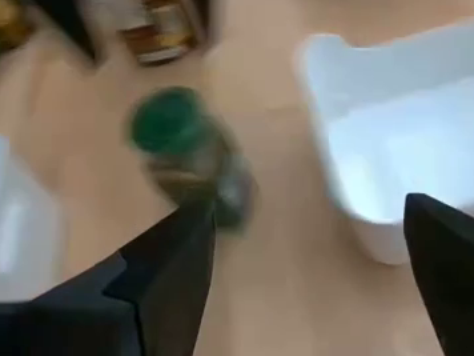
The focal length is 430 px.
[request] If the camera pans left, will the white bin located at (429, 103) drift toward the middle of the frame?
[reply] No.
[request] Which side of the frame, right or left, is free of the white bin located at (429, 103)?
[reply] Left.
